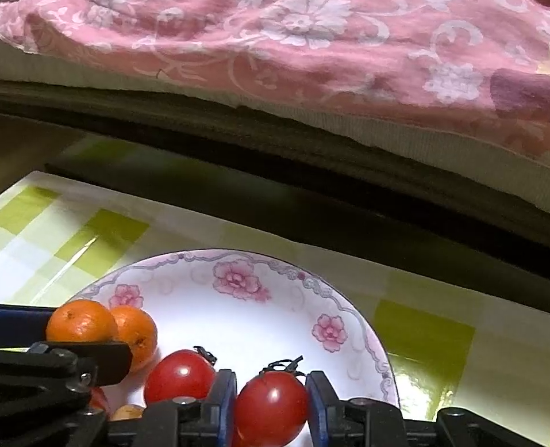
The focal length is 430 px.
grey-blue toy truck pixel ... not in the image
3D distance between the surface at (493, 130) and the surface at (291, 167) ... 12.7 cm
the surface at (464, 52)–the surface at (379, 287) distance ... 13.4 cm
plate pixel ... (234, 279)
